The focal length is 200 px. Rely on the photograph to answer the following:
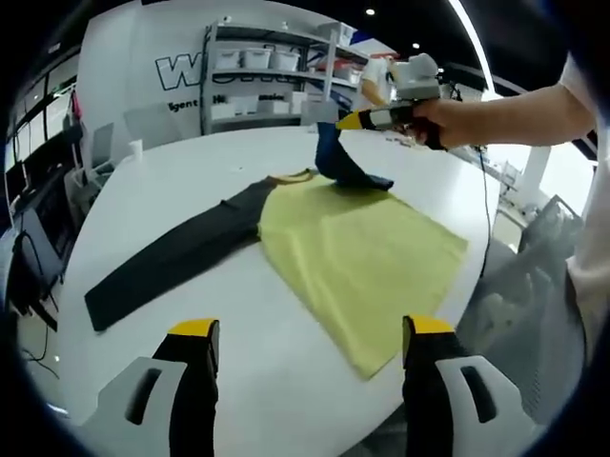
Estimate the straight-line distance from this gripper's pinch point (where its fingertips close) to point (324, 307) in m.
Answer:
0.102

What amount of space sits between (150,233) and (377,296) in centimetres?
37.8

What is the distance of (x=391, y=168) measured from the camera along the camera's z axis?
26.25 inches

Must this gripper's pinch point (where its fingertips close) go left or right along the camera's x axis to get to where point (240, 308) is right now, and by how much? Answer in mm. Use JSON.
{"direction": "left", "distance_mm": 74}

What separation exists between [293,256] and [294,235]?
4.5 cm

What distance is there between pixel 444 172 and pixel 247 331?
1.025 meters

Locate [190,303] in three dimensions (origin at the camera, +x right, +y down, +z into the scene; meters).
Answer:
(-0.141, 0.089, 0.198)

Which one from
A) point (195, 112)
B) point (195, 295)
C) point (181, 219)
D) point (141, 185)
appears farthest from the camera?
point (195, 112)

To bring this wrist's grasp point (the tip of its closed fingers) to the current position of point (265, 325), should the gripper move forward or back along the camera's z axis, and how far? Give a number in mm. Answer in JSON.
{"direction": "forward", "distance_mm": 71}

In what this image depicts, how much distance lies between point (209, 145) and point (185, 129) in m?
1.885

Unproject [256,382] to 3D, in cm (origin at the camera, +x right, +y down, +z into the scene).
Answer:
(-4.8, 14.3, 14.4)

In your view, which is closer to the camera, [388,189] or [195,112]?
[388,189]

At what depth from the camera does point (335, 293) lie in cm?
23.3

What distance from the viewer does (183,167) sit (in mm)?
520

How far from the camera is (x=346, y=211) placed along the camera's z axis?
38.5cm

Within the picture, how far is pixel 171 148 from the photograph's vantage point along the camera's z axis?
710 millimetres

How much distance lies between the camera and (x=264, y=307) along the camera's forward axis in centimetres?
21.3

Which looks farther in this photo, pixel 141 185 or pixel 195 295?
pixel 141 185

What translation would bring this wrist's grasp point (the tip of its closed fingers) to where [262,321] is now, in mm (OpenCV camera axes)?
(-47, 50, 74)

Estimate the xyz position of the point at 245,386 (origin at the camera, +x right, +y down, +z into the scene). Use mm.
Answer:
(-59, 146, 138)

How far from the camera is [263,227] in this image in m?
0.304

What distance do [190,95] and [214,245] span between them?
256.4 centimetres

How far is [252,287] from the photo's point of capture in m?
0.233

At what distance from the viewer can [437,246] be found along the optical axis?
1.081ft

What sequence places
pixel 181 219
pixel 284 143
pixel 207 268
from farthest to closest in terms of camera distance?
pixel 284 143 → pixel 181 219 → pixel 207 268

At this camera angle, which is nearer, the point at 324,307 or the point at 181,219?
the point at 324,307

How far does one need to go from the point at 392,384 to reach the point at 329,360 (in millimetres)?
73
